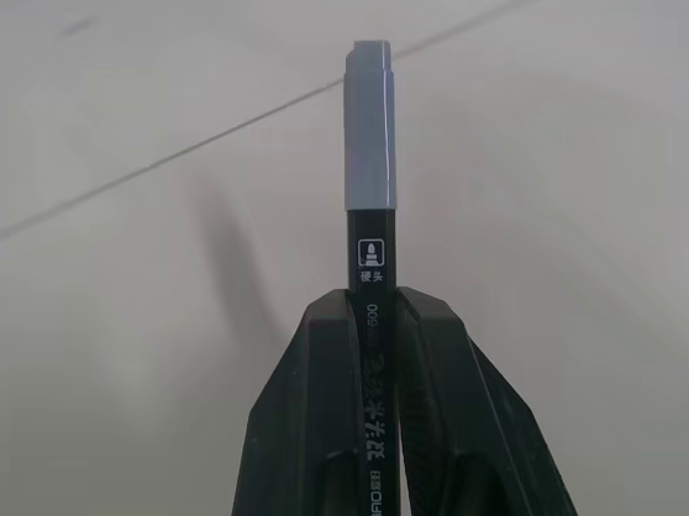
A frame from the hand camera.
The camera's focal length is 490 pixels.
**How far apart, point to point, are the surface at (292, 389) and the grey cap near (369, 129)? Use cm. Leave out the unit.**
5.2

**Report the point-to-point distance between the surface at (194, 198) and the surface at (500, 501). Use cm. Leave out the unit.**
14.8

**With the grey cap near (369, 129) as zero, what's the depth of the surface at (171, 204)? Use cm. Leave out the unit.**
8.2

